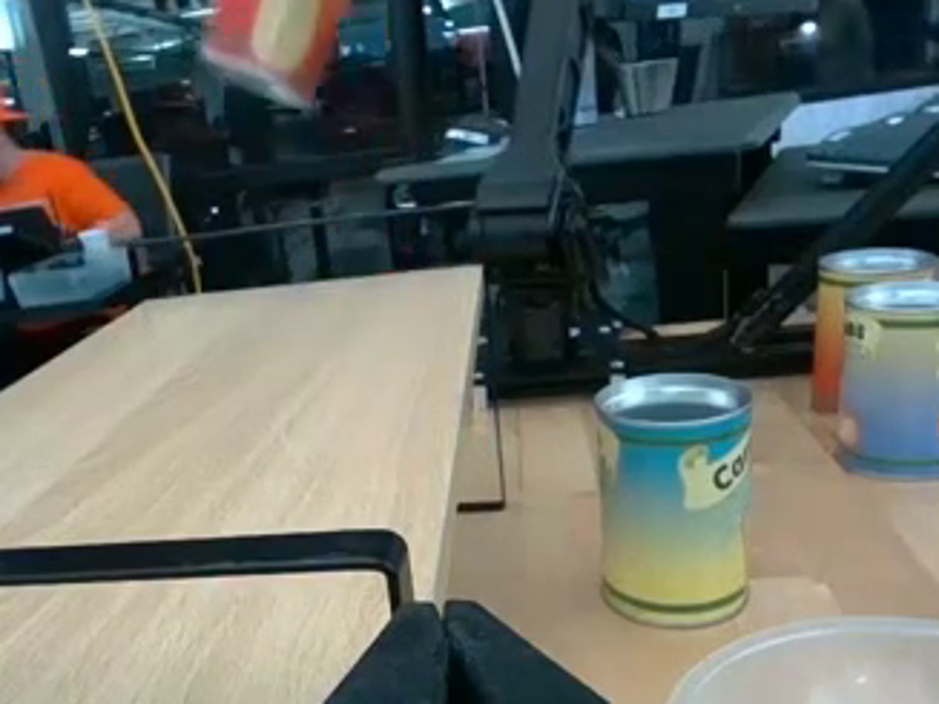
**Question:** Project the fingertip-to-board @ (110,466) vector onto the approach axis: how long is it? Use cm.
**Answer:** Approximately 17.3 cm.

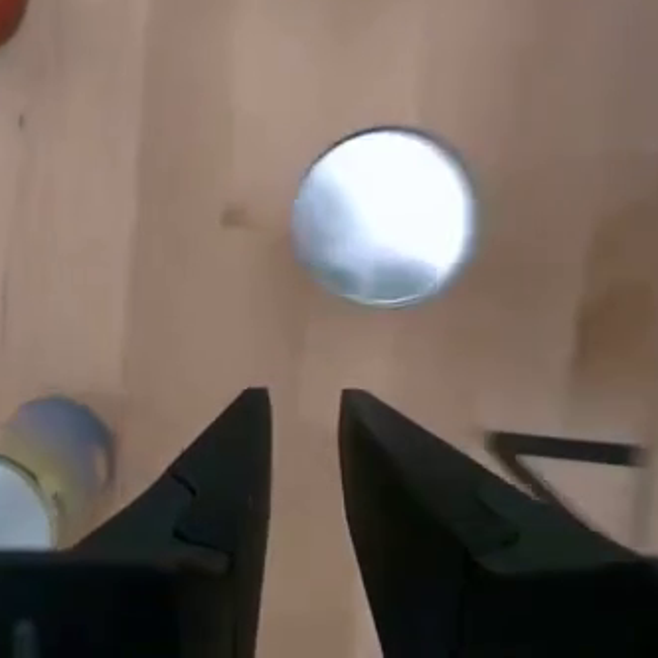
**Question:** Project the fingertip-to-lid @ (384,214) vector onto the approach axis: how long is it? Use cm.
**Answer:** Approximately 13.4 cm.

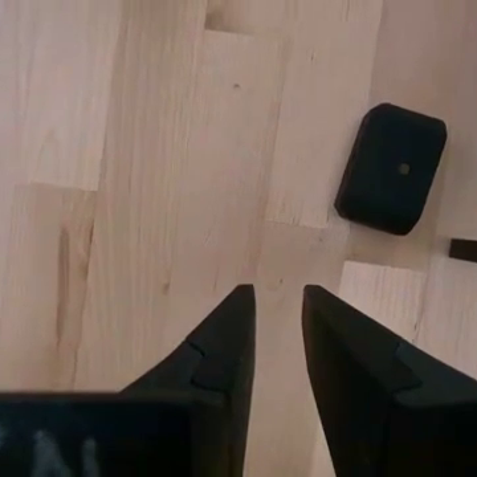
**Question:** Project the fingertip-to-small black block @ (390,168) vector onto the approach axis: how long is it? Use cm.
**Answer:** Approximately 11.6 cm.

